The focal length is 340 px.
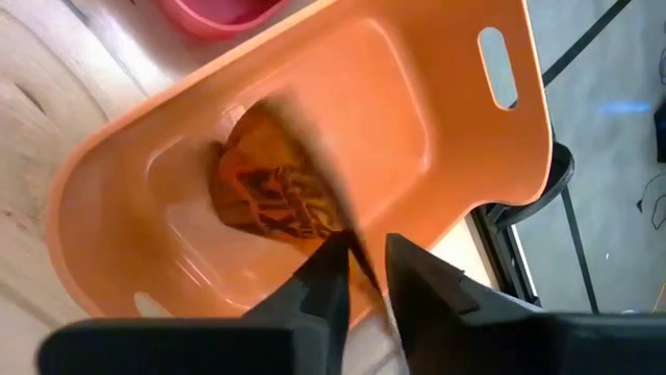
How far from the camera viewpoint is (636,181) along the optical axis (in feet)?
8.14

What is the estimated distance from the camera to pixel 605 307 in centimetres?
264.4

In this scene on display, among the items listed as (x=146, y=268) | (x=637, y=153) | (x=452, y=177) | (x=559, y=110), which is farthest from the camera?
(x=637, y=153)

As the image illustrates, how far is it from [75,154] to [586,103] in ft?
7.99

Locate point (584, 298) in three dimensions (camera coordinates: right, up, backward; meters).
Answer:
(1.768, -0.778, -2.408)

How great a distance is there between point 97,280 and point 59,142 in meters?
0.07

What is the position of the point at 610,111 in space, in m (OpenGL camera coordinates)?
(1.704, 0.484, -2.099)

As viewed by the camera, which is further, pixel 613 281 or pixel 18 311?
pixel 613 281

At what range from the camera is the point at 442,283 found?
0.230ft

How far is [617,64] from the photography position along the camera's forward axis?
2.03m

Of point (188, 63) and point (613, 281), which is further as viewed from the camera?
point (613, 281)

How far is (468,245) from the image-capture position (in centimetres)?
25.7

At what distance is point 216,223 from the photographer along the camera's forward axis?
0.555ft

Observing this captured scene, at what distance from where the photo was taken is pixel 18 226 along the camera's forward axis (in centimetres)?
13.3

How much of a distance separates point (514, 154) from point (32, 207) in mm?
232

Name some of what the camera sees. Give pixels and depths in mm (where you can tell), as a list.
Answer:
- thin brown packet (273, 188)
- orange tray (437, 156): 224 mm

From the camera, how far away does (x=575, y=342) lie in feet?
0.11
